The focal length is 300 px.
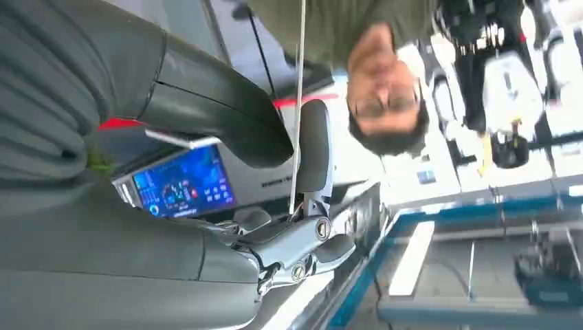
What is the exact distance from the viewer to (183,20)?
1.25 metres

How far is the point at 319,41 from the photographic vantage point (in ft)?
2.25

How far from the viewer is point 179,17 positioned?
123.6cm

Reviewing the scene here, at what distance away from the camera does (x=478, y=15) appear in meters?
1.56

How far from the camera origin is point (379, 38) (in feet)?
2.21

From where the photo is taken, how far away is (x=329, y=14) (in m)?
0.66
